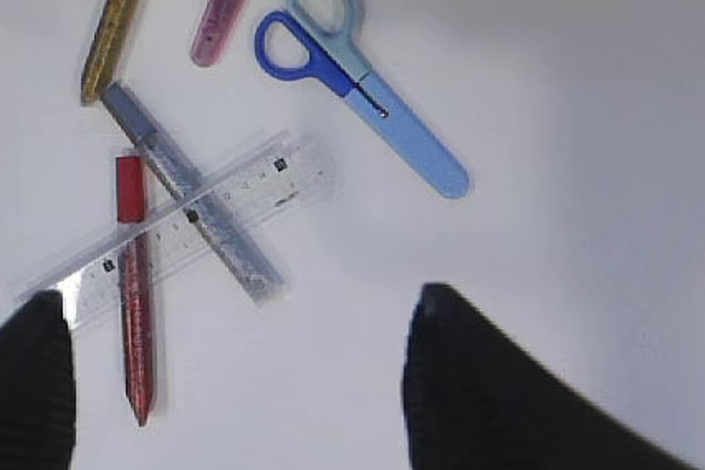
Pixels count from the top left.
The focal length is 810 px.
- To get the blue scissors sliding toward the silver glitter glue pen seen at (191, 189), which side of it do I hit, left or right, camera view?
(1) left (2) right
- 2
- Looking through the back of a transparency of this image, is the silver glitter glue pen seen at (191, 189) on the right or left of the blue scissors?
(1) right (2) left
- 1
- Swinging the camera to the left, is the red glitter glue pen seen at (136, 303) lost from view earlier or later than the middle of the current shot?
(1) later (2) earlier
- 1
- If the robot kept only the left half of the image, would the red glitter glue pen seen at (136, 303) still be visible?
(1) yes (2) no
- 1
